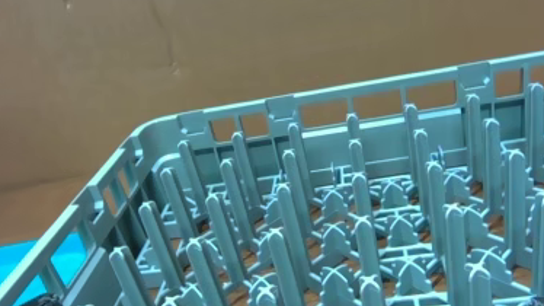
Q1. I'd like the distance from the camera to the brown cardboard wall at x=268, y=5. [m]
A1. About 0.564m.

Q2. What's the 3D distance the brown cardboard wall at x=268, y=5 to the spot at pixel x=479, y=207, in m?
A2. I'd say 0.333m.

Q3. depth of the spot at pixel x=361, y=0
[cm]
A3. It's 55.4cm away.

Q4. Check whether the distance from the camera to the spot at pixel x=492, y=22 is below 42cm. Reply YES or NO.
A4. NO

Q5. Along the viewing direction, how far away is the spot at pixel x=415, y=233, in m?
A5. Somewhere near 0.368m.

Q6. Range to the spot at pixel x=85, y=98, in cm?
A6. Its depth is about 63.3cm.

